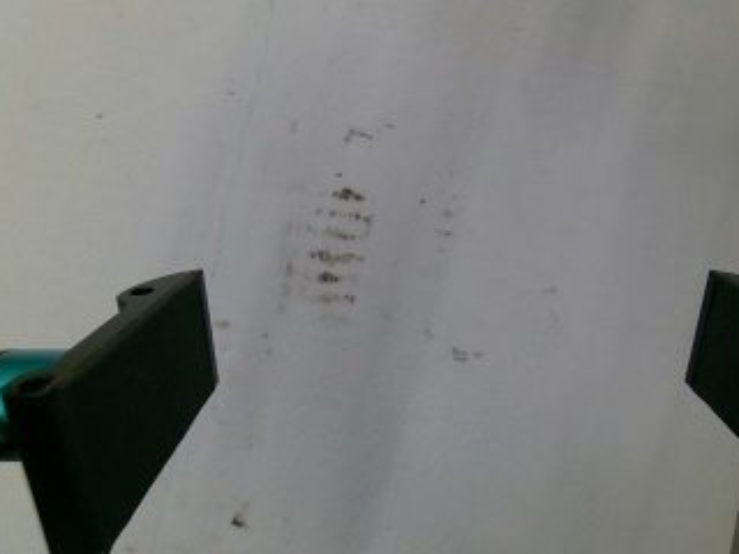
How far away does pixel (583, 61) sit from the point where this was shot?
~26.7 centimeters
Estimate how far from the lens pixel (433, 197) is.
~26.8 centimeters
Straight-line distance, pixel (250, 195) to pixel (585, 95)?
~19.0 centimeters
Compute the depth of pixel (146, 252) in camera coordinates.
~27.6 centimeters
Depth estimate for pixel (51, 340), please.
~27.6 centimeters
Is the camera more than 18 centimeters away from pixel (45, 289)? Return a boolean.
true
